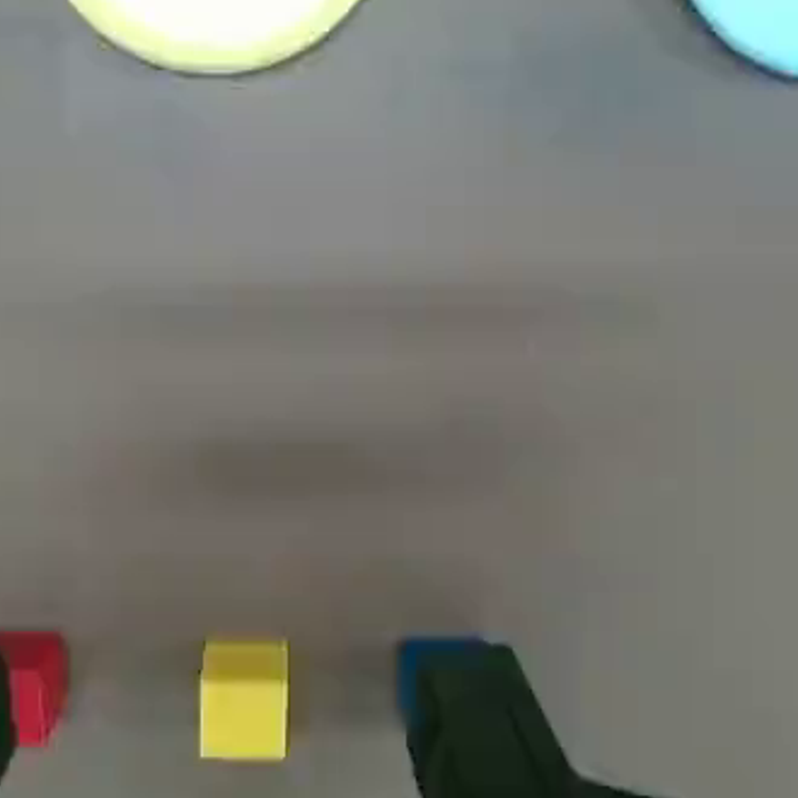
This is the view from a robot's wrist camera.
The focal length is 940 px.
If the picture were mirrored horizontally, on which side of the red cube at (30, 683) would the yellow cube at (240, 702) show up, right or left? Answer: left
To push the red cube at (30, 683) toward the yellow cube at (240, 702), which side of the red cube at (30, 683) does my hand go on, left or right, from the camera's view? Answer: left
